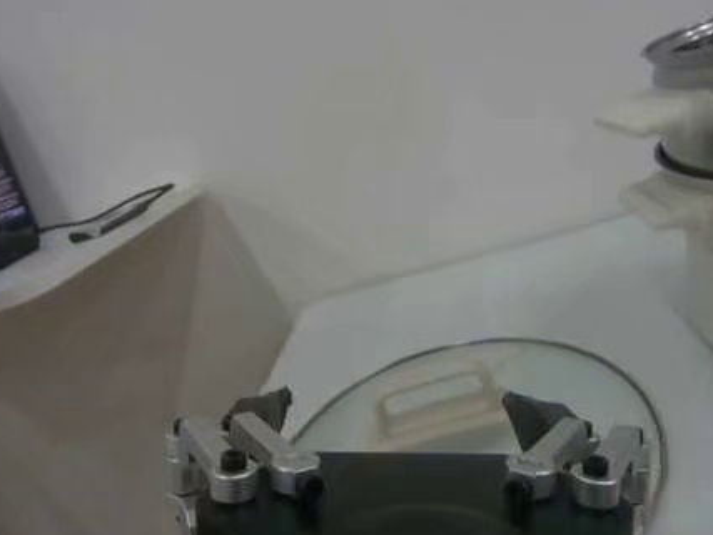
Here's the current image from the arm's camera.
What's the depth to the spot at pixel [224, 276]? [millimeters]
794 mm
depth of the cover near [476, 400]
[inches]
15.1 in
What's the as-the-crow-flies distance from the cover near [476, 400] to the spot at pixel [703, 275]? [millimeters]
181 mm
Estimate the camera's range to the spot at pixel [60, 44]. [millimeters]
715 mm
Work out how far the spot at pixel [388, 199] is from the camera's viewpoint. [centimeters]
71.9 cm
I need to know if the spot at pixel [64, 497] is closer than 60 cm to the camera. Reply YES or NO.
NO
